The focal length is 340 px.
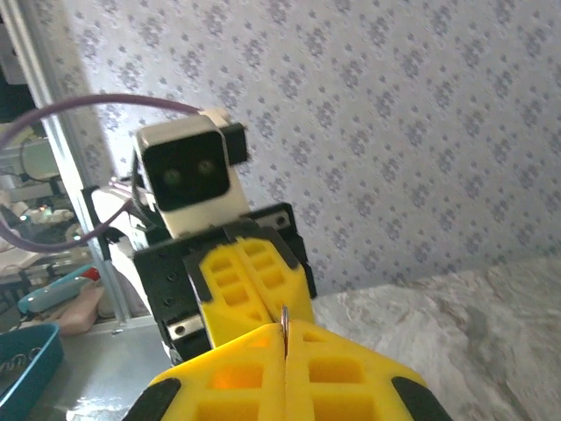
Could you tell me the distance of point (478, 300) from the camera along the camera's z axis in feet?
1.994

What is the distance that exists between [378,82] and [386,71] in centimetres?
2.4

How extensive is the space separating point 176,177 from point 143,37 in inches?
21.93

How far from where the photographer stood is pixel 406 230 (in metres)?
0.736

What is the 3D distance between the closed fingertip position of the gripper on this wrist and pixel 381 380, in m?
0.036

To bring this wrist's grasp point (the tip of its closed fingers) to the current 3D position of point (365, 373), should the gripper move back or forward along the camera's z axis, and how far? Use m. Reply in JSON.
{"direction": "back", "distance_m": 0.028}

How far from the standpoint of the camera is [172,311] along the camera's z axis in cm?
19.7

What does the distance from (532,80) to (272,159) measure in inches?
20.76

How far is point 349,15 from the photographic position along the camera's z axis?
61.1cm

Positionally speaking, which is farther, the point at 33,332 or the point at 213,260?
the point at 33,332

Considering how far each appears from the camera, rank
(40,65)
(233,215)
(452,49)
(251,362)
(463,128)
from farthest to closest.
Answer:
(463,128) > (452,49) > (40,65) > (233,215) > (251,362)

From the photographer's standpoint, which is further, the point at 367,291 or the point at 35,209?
the point at 35,209

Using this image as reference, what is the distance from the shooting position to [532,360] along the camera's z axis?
467 mm

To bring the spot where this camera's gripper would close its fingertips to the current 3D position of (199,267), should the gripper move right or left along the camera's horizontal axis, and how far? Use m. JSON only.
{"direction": "left", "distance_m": 0.041}

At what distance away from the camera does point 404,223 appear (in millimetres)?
732

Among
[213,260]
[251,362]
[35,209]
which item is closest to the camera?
[251,362]

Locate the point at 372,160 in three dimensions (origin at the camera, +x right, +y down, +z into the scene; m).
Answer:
(0.184, -0.101, 0.690)

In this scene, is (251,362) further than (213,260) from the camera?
No

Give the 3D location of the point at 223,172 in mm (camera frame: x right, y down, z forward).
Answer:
(-32, -21, 188)

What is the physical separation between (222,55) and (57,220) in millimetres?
824

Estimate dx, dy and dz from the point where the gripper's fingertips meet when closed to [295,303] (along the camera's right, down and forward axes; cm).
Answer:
(0.5, 0.5, 5.5)

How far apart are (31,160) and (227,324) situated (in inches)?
32.04

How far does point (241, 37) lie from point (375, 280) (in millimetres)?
569

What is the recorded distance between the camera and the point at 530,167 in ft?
2.319

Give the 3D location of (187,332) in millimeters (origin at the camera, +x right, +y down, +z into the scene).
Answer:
(-57, 74, 207)

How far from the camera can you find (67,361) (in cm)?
63.5

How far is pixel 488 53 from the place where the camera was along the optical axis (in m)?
0.639
